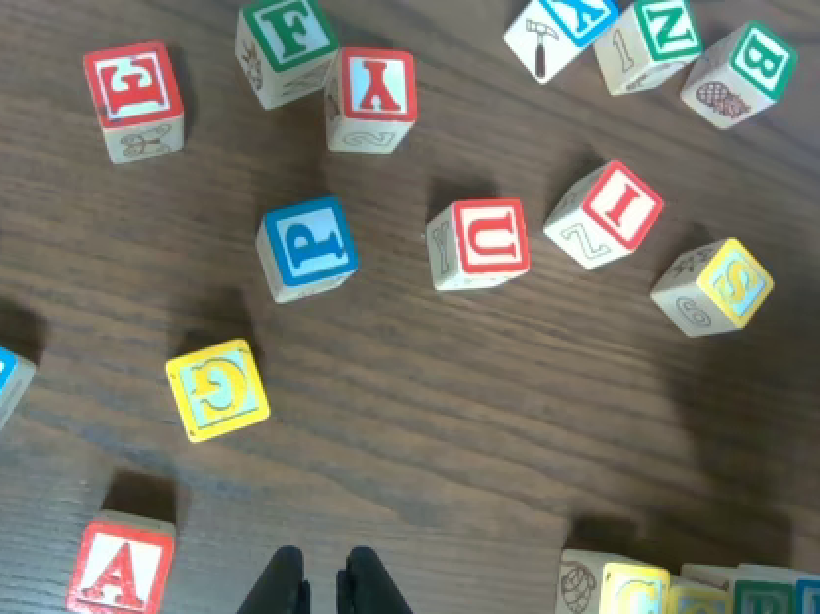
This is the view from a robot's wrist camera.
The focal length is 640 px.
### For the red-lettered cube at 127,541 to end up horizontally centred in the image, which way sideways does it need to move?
Right

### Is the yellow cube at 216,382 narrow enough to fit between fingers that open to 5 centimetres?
Yes

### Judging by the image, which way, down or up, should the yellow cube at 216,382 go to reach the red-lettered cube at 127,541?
Down

